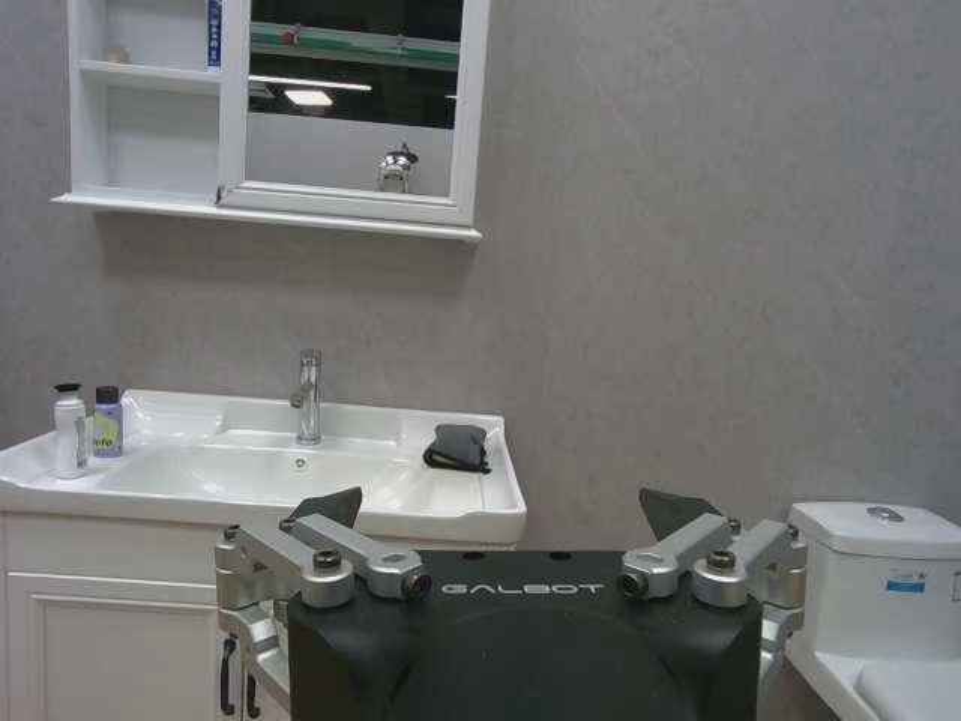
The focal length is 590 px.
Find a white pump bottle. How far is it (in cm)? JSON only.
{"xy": [69, 430], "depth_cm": 89.6}
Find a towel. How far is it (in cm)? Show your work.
Location: (458, 445)
Endpoints: (429, 443), (485, 450)
Size in pixels = sqrt((485 - 429)^2 + (450 - 443)^2) = 56 px
Real size ≈ 10.9 cm
Depth = focal length * real size / size in pixels = 590 * 10.9 / 56 = 114.8 cm
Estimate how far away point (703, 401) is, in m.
1.283
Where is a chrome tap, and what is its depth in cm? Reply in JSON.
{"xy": [308, 394], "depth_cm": 116.6}
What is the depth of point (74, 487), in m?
0.819
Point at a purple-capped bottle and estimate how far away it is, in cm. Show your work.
Location: (105, 422)
Endpoints: (107, 386), (107, 457)
Size in pixels = 457 - 386 = 71 px
Real size ≈ 12.5 cm
Depth = focal length * real size / size in pixels = 590 * 12.5 / 71 = 103.9 cm
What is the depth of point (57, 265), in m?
1.197
